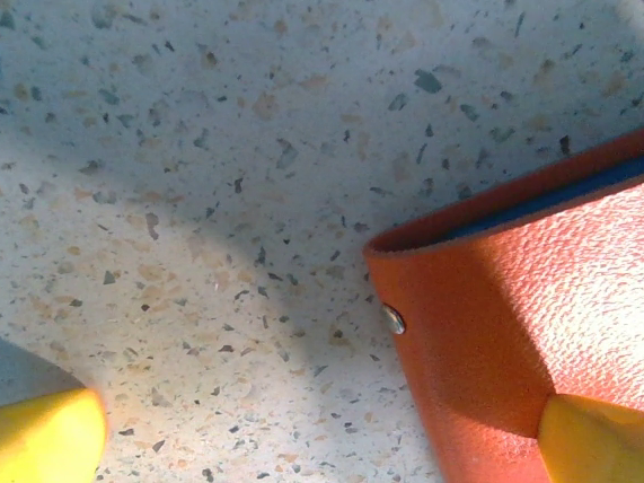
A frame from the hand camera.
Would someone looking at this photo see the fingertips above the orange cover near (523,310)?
No.
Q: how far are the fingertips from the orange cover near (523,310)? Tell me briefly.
Distance from the claw tips to the orange cover near (523,310) is estimated at 4.6 cm.
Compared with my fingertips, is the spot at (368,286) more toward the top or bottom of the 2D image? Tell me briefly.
The spot at (368,286) is nearer the top of the 2D image than the fingertips.
